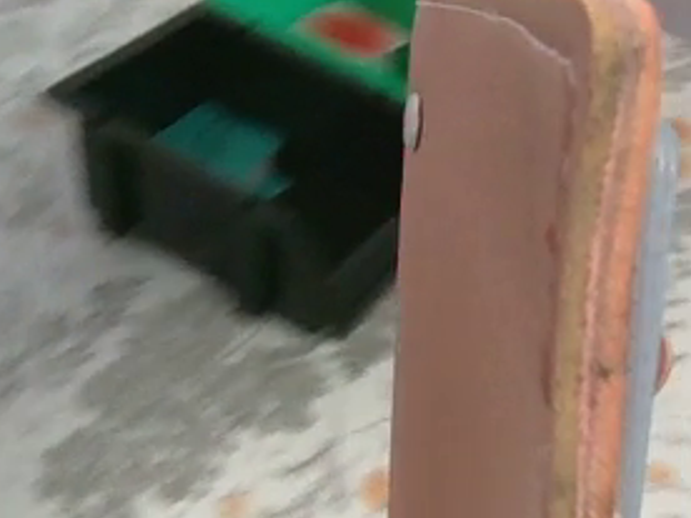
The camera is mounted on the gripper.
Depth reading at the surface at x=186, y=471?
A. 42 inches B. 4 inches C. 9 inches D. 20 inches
D
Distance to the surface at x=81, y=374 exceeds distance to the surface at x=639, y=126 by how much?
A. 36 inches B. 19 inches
B
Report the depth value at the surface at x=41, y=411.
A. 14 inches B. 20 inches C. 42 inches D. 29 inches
B
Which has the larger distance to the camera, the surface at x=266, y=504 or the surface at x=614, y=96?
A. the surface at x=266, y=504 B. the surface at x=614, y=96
A
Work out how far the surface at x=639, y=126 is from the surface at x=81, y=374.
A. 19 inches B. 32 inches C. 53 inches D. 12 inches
A
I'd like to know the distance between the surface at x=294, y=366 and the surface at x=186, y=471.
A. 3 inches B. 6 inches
A
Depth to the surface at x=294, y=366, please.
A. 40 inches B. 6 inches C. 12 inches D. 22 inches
D
